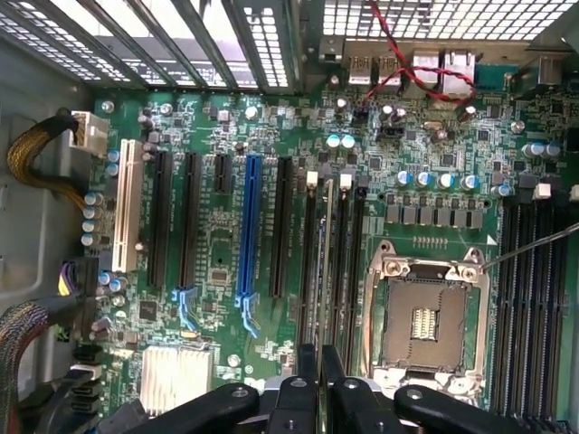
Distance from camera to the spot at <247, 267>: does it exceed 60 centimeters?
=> No.
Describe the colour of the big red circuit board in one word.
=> Green
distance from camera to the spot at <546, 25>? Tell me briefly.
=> It's 17.5 centimeters away.
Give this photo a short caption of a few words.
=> Gripper working over a computer motherboard
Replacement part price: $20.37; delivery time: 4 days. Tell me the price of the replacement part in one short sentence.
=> The replacement part costs $20.37.
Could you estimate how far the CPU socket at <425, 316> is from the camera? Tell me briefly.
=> Around 22.7 centimeters.
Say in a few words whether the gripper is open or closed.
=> Nearly closed, around something thin
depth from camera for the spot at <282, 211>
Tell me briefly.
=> 22.7 centimeters or so.
